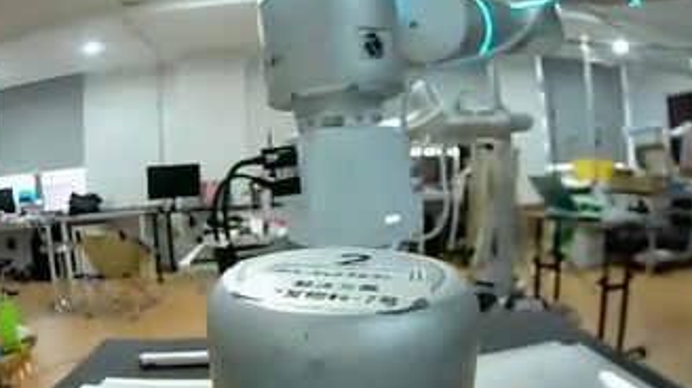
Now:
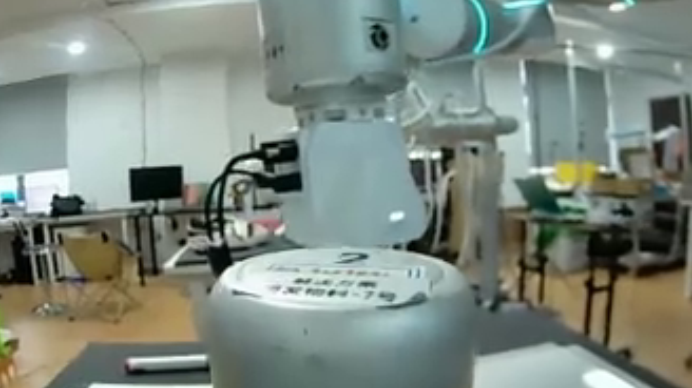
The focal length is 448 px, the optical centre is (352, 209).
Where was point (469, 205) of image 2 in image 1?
[484, 202]
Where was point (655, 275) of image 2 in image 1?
[671, 272]
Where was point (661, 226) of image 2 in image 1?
[678, 223]
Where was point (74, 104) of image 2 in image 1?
[91, 103]
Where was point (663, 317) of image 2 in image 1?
[678, 315]
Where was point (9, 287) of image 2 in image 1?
[27, 284]
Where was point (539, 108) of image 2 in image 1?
[554, 105]
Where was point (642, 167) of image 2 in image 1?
[659, 164]
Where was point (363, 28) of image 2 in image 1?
[358, 37]
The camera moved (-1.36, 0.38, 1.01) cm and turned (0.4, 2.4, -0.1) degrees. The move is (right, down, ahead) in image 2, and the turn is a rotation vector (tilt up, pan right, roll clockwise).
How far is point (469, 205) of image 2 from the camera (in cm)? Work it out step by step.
Match in image 1: (484, 202)
Lens distortion: small
Corrected for the turn = (484, 202) rotated by (-0.4, -2.4, 0.1) degrees = (464, 205)
Shift in x = 464 − 469 = -5 px, too small to triangulate
Estimated depth ≈ 221.0 cm
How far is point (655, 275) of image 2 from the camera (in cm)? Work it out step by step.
Match in image 1: (671, 272)
Lens distortion: too large to triangulate
Estimated depth ≈ 338.3 cm
